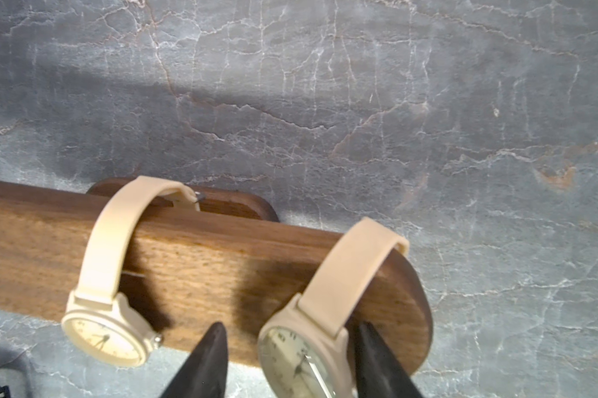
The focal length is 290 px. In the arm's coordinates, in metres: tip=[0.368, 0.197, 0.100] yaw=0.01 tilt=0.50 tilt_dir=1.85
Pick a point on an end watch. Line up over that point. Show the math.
End watch: at (302, 372)
Where the gripper would land: (290, 342)
Error right in the image ≈ 0.005 m
Error up in the image ≈ 0.000 m
Image right, in the arm's axes = (cos(yaw), sin(yaw)) = (cos(0.01), sin(0.01)) = (1.000, 0.010)
Image up, in the arm's axes = (-sin(yaw), cos(yaw)) = (-0.010, 1.000)
Move = error right × image right + error up × image up = 0.005 × (1.000, 0.010) + 0.000 × (-0.010, 1.000) = (0.005, 0.000) m
Goal = tip + move = (0.368, 0.197) + (0.005, 0.000) = (0.373, 0.197) m
Distance to move = √(0.005² + 0.000²) = 0.005 m
Lined up before moving (within 0.02 m)? 0.005 < 0.02, so yes
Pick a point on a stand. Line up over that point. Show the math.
Stand: at (5, 238)
Where the gripper would land: (290, 342)
Error right in the image ≈ -0.110 m
Error up in the image ≈ 0.027 m
Image right, in the arm's axes = (cos(yaw), sin(yaw)) = (cos(0.01), sin(0.01)) = (1.000, 0.010)
Image up, in the arm's axes = (-sin(yaw), cos(yaw)) = (-0.010, 1.000)
Move = error right × image right + error up × image up = -0.110 × (1.000, 0.010) + 0.027 × (-0.010, 1.000) = (-0.110, 0.026) m
Goal = tip + move = (0.368, 0.197) + (-0.110, 0.026) = (0.258, 0.223) m
Distance to move = √((-0.110)² + 0.026²) = 0.113 m
Lined up before moving (within 0.02 m)? 0.113 ≥ 0.02, so no
